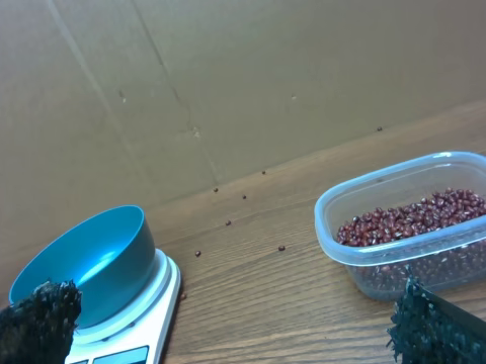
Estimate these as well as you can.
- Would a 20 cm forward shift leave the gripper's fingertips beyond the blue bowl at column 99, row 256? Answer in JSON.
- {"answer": false}
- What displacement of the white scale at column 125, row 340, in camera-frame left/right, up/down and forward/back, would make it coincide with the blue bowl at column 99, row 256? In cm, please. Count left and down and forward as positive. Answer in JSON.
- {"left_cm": 7.7, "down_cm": -6.1, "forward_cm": 11.8}
